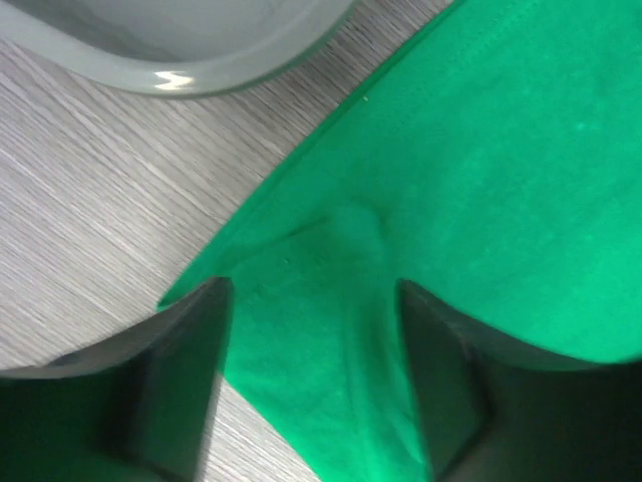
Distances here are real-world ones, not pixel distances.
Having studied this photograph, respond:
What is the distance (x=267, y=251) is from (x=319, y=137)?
5.4cm

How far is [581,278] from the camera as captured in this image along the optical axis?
0.577 ft

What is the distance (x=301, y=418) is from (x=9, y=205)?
16.2 centimetres

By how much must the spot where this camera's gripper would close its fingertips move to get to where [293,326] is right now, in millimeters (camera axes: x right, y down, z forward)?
(-10, 20, 29)

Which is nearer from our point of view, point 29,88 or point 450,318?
point 450,318

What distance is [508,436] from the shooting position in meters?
0.065

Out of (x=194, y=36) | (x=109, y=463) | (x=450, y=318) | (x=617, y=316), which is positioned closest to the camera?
(x=109, y=463)

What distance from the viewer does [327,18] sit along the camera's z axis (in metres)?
0.101

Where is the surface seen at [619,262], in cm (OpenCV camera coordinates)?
(13.3, 0.9, 17.4)

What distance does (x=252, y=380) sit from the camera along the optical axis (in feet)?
0.604

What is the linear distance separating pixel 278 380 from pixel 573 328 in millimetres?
139

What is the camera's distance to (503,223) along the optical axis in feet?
0.563

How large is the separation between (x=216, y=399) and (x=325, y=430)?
0.054 metres

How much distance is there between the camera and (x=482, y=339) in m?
0.089

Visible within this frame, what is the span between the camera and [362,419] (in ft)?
0.604

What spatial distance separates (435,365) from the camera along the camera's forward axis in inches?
4.02

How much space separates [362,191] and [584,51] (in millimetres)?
105

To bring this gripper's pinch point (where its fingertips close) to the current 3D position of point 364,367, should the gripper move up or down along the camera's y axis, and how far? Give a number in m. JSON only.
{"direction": "down", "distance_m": 0.039}

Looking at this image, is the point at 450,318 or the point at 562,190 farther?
the point at 562,190

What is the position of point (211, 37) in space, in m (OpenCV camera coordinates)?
(-0.045, -0.083, 0.157)

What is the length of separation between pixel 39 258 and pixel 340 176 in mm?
139

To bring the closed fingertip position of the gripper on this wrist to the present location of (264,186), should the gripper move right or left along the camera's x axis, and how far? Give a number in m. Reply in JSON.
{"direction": "left", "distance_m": 0.021}

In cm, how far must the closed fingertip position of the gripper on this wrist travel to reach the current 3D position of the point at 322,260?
2.7

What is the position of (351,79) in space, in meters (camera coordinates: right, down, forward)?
(0.012, -0.068, 0.163)

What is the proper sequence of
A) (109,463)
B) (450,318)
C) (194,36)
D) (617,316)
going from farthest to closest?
1. (617,316)
2. (194,36)
3. (450,318)
4. (109,463)

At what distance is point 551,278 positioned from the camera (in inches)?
6.93
